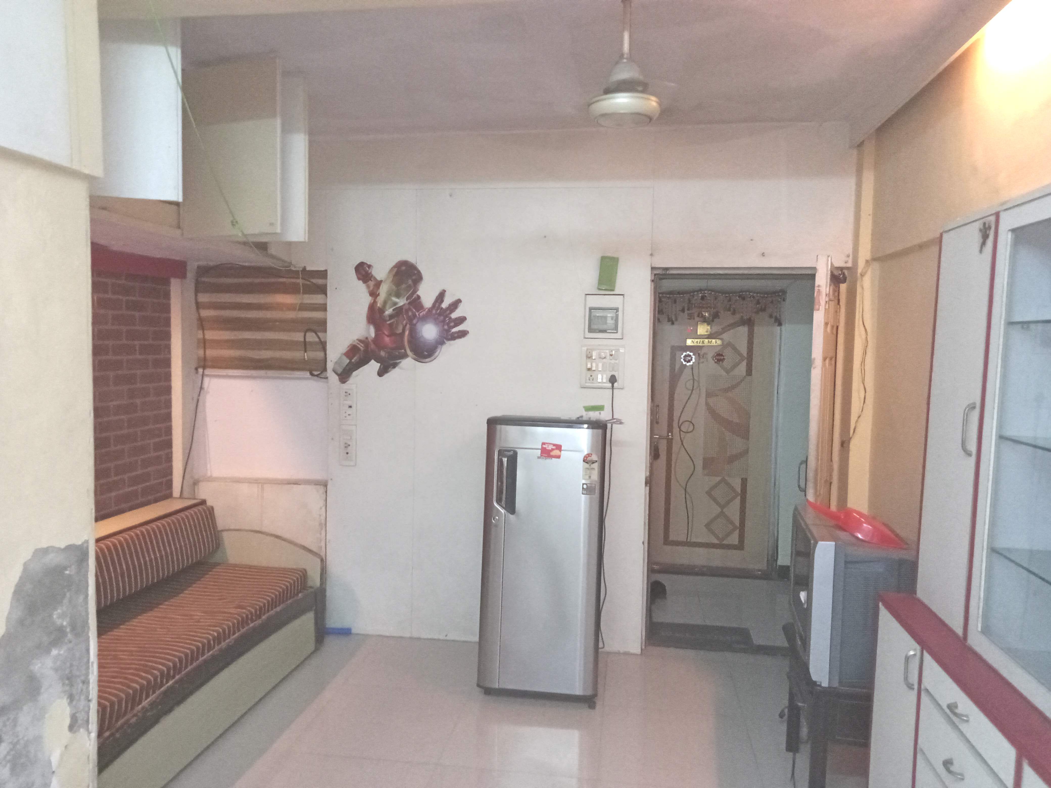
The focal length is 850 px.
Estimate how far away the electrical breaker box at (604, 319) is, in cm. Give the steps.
Opposite edges: (604, 293), (604, 338)
Physical span ≈ 23.3 cm
Apparent span = 338 − 293 = 45 px
Distance = focal length × physical span / apparent span = 850 × 23.3 / 45 = 440.1 cm
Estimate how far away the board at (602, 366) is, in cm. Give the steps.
Opposite edges: (581, 366), (624, 366)
Physical span ≈ 22.4 cm
Apparent span = 624 − 581 = 43 px
Distance = focal length × physical span / apparent span = 850 × 22.4 / 43 = 442.8 cm
